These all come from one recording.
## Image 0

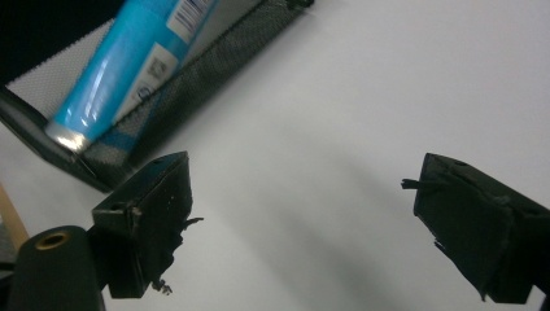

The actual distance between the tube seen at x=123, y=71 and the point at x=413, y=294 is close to 25.5 centimeters.
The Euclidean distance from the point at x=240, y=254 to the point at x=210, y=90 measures 15.9 centimeters.
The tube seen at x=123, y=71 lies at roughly 21.5 centimeters from the camera.
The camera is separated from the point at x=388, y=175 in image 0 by 21.7 centimeters.
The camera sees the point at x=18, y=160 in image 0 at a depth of 29.7 centimeters.
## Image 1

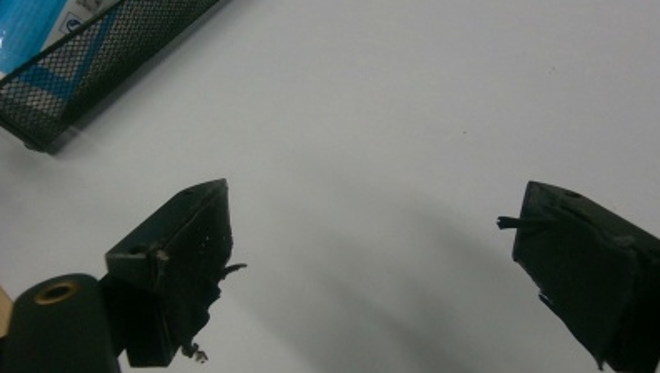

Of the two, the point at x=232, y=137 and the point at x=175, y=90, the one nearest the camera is the point at x=232, y=137.
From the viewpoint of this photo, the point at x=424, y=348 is 16.4 centimeters away.
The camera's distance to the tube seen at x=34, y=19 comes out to 24.4 centimeters.
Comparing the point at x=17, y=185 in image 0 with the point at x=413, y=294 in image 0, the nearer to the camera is the point at x=413, y=294 in image 0.
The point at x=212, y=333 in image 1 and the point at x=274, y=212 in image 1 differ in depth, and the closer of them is the point at x=212, y=333 in image 1.
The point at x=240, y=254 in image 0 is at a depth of 20.5 centimeters.
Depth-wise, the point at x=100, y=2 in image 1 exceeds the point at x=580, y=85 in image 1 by 3.7 centimeters.
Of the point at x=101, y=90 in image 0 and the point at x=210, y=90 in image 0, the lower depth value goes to the point at x=101, y=90 in image 0.
